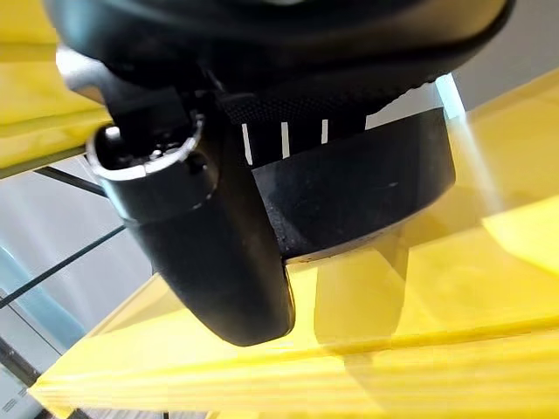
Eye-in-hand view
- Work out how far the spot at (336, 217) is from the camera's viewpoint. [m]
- 0.08 metres
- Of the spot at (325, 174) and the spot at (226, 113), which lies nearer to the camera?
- the spot at (226, 113)
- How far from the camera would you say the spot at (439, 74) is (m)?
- 0.06 metres
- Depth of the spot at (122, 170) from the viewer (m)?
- 0.05 metres
